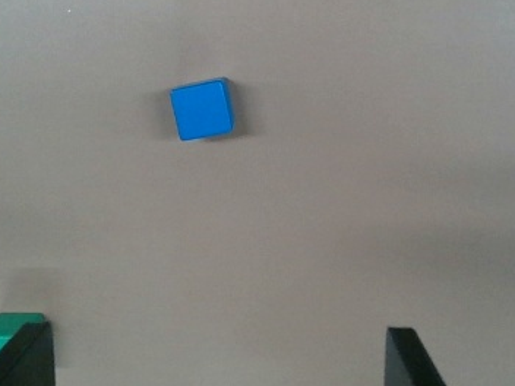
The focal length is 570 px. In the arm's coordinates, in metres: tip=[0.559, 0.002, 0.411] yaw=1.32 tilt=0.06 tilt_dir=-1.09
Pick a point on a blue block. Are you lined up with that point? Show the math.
Blue block: pixel (202, 104)
Going straight down, the gripper lands at: (265, 131)
Error right in the picture ~ -0.056 m
Error up in the picture ~ 0.032 m
Picture right, in the arm's axes = (cos(yaw), sin(yaw)) = (cos(1.32), sin(1.32)) = (0.248, 0.969)
Picture up, in the arm's axes = (-sin(yaw), cos(yaw)) = (-0.969, 0.248)
Move = error right * picture right + error up * picture up = -0.056 * (0.248, 0.969) + 0.032 * (-0.969, 0.248) = (-0.045, -0.046) m
New position = tip + move = (0.559, 0.002) + (-0.045, -0.046) = (0.514, -0.044) m
Length of the move = sqrt((-0.045)**2 + (-0.046)**2) = 0.064 m
Lined up (within 0.02 m)? 0.064 >= 0.02, so no
